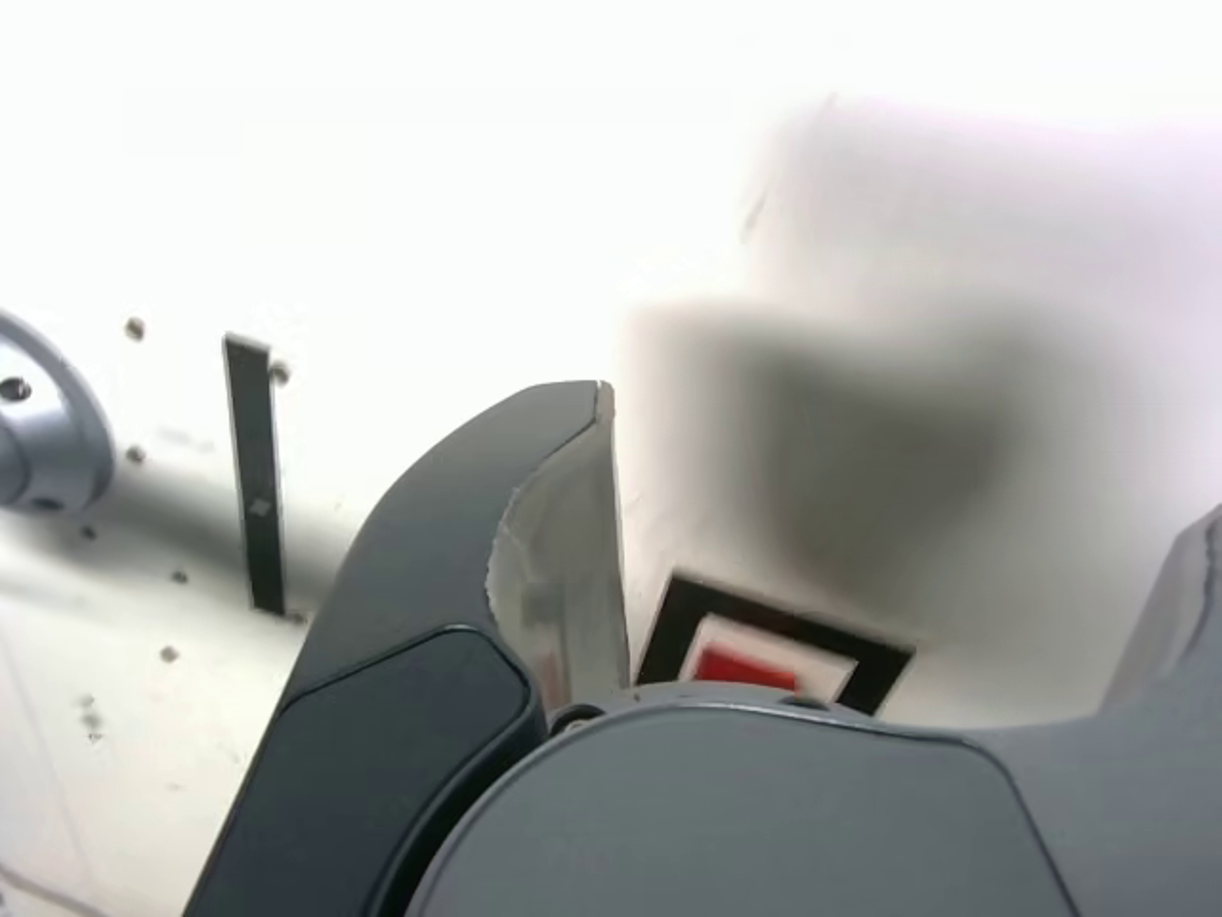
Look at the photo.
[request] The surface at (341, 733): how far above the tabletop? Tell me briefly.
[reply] Its height is 188 mm.
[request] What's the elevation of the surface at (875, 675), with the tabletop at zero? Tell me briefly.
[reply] It's 0 mm up.
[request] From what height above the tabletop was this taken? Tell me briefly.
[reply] It's 225 mm up.
